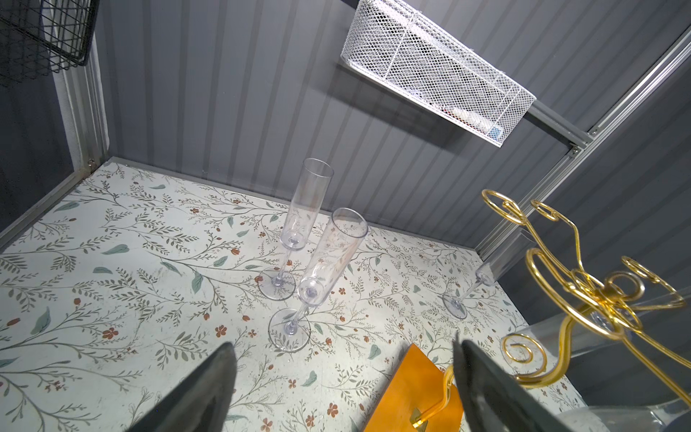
Prompt: From the camera's point of view, which is nearer: pixel (306, 104) or pixel (255, 418)?
Response: Pixel (255, 418) is nearer.

Prompt: Could you tell me how far apart pixel (155, 95) and pixel (255, 418) really are? Report lengths in millimeters.
Response: About 574 millimeters, straight-line.

Prompt: Q: distance between pixel (154, 158) and pixel (459, 386)? Report lengths in millimeters.
Response: Looks like 710 millimeters.

Prompt: What is the distance between pixel (188, 79) and pixel (348, 70), measured point to point? Report lengths in millimeters.
Response: That's roughly 327 millimeters.

Prompt: 300 millimeters: is pixel (154, 158) farther than that from the camera? (yes/no)
Response: yes

Prompt: Check whether the distance from the camera to pixel (188, 79) is below 1000 millimeters. (yes/no)
Response: yes

